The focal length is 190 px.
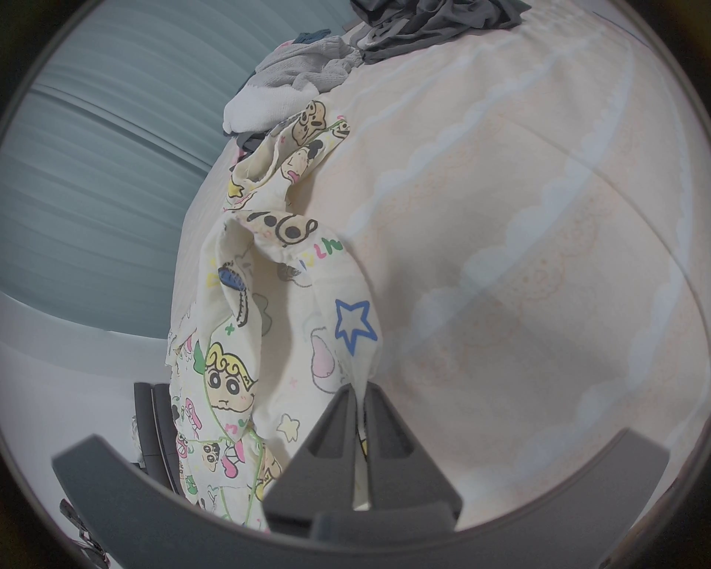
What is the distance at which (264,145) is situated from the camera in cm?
13.5

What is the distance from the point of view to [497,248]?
71mm

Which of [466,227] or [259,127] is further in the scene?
[259,127]

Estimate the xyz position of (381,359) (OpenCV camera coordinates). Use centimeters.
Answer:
(1.3, 3.5, 8.7)

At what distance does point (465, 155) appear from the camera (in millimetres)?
88

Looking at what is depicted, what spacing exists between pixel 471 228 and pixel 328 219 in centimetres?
9.3

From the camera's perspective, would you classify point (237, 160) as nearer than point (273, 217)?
No

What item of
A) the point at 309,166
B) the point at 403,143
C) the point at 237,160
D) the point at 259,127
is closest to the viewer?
the point at 403,143

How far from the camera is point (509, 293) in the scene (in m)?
0.064

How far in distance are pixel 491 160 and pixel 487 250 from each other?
55mm

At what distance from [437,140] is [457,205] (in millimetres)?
56

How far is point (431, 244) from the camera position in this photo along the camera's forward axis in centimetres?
8.9

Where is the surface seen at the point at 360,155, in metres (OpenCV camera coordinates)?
(0.004, -0.102, 0.135)

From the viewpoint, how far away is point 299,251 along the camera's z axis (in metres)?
0.099

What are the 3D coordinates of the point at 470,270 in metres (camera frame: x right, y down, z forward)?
(0.050, -0.006, 0.076)

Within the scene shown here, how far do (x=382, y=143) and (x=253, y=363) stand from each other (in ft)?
0.591

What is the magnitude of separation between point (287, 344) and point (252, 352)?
0.024 meters

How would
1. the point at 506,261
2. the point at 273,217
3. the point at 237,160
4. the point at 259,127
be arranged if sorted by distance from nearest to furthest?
the point at 506,261
the point at 273,217
the point at 259,127
the point at 237,160

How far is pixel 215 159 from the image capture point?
88.5 centimetres

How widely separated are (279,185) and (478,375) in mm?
162

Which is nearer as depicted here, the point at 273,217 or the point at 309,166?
the point at 273,217

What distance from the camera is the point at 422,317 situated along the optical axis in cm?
8.2

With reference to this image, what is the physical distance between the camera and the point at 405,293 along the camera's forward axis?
0.295 feet
